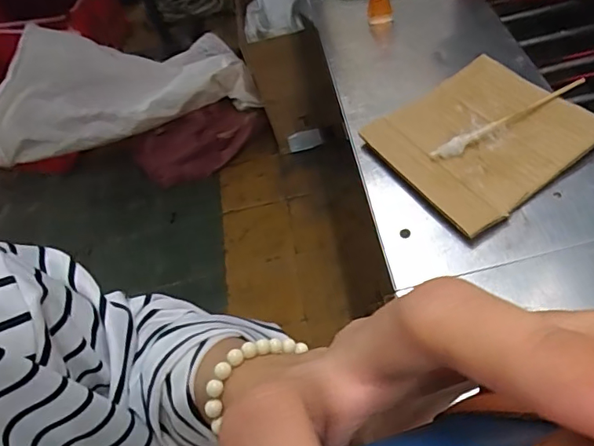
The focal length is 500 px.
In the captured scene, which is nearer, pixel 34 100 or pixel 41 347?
pixel 41 347

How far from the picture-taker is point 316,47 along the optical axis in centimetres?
124.1

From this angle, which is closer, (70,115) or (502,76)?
(502,76)

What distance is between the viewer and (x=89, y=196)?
178.2 cm

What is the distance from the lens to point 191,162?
1730mm

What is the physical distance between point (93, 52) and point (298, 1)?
2.469 ft

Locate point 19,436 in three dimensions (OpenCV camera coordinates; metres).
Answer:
(-0.124, 0.095, 0.243)

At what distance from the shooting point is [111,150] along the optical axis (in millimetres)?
1720

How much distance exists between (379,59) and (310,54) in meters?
0.64

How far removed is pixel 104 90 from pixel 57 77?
0.13m

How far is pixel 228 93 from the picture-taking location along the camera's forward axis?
1.68 metres

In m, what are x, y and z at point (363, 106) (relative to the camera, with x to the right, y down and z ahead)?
(0.081, -0.141, 0.594)

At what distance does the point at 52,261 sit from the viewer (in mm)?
326

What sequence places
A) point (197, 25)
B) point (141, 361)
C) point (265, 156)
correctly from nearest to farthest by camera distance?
point (141, 361), point (265, 156), point (197, 25)

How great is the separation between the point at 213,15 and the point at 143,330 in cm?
218.6

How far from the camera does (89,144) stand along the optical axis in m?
1.61

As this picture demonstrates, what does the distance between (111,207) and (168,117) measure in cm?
40.1

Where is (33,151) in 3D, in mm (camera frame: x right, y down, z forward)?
(-795, -219, 1585)

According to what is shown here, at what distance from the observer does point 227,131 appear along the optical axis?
169.0 centimetres

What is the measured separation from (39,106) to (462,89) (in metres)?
1.36

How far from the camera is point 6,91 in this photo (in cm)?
151.4

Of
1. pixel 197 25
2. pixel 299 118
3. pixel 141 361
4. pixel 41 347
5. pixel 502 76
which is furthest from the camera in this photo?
pixel 197 25
